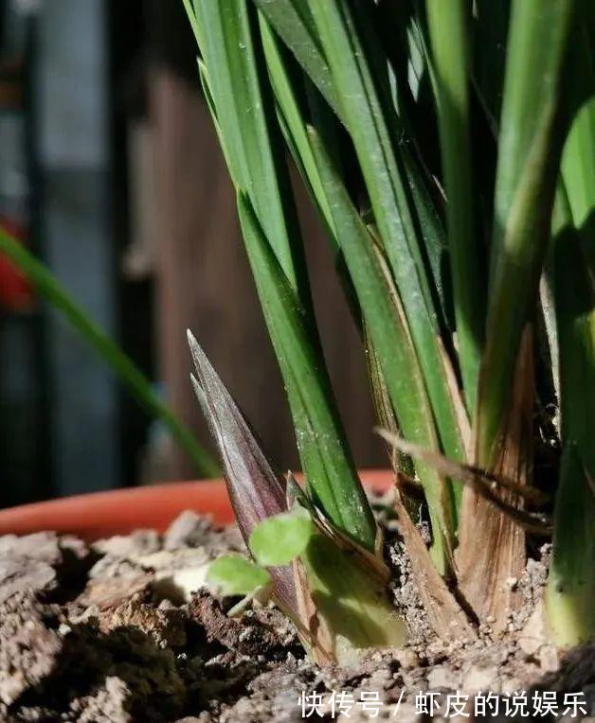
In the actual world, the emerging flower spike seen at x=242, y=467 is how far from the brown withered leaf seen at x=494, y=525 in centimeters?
3.7
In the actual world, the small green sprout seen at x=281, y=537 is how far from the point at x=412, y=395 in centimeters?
2.5
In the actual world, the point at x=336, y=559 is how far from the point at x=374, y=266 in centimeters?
4.1
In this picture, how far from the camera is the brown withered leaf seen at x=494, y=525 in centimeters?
16.5
